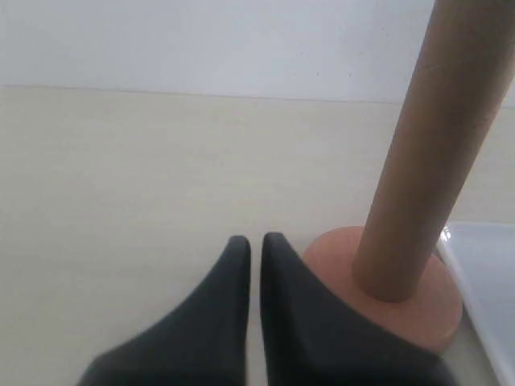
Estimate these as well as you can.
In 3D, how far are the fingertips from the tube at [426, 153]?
14.3cm.
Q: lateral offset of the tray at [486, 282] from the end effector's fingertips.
Right: 19.8cm.
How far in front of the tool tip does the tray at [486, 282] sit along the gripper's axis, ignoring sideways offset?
19.1cm.
